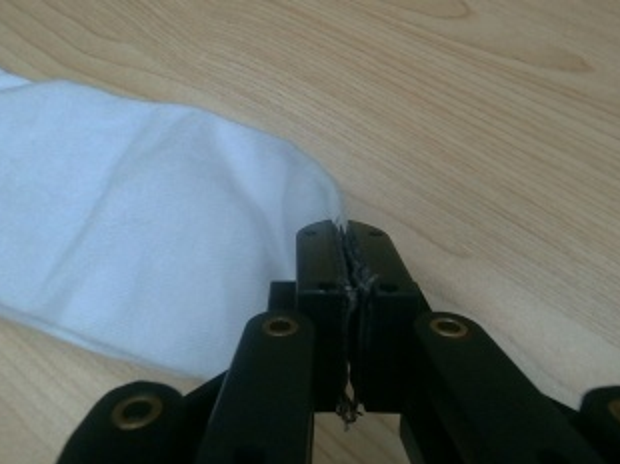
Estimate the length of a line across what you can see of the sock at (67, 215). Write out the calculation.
Real span ≈ 8.4 cm
Opposite edges: (28, 322), (111, 97)
Span in pixels = √((111 - 28)² + (322 - 97)²) = 240 px
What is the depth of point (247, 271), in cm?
12.5
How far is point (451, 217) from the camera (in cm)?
14.6
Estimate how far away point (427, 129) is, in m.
0.16
